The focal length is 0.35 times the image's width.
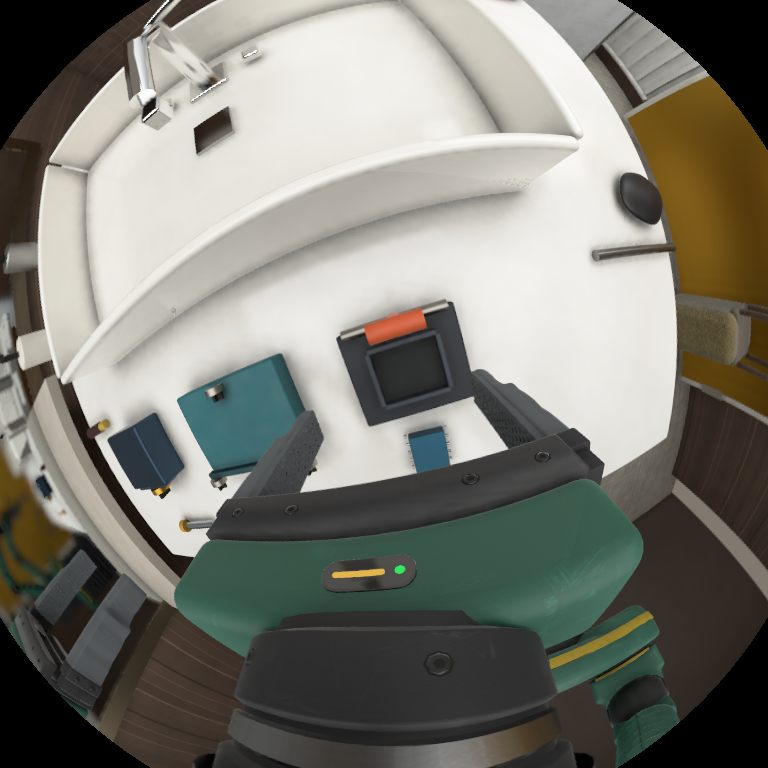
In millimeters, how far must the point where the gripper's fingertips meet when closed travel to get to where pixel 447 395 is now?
129

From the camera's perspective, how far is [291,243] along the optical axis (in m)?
0.24

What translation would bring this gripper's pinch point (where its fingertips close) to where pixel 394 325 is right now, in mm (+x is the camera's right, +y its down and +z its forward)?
(1, -58, 6)

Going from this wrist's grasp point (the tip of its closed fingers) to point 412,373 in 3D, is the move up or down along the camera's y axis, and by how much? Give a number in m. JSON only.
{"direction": "up", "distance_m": 0.027}

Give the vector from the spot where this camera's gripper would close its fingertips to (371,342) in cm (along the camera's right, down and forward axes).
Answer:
(-1.6, -4.6, 1.3)

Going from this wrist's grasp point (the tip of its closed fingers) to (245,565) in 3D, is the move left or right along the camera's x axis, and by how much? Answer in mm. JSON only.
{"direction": "left", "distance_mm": 40}

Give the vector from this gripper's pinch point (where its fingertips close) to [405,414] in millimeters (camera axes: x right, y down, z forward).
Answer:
(17, 19, 119)

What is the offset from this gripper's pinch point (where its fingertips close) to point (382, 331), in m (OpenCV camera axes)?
(-0.008, -0.054, 0.008)

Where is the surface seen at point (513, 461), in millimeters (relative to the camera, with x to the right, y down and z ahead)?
(34, 21, 64)

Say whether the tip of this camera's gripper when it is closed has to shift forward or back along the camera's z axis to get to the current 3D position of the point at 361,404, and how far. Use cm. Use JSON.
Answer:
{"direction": "forward", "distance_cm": 11.7}

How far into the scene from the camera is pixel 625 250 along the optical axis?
231mm

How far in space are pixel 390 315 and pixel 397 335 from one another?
3.3 cm

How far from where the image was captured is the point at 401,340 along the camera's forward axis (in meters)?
0.26

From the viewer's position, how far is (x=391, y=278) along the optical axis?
0.906 feet

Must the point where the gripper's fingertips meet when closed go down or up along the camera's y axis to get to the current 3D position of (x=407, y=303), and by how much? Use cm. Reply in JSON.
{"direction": "up", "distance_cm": 10.3}

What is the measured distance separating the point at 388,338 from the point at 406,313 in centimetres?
2.3

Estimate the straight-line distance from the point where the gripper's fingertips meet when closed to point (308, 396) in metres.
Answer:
0.17

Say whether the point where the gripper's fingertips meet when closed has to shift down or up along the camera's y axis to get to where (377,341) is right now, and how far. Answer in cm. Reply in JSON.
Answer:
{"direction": "up", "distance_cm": 4.7}

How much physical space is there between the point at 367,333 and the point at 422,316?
4.2 centimetres

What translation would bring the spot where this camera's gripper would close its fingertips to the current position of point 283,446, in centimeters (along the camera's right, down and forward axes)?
(-6.2, 1.8, -4.7)
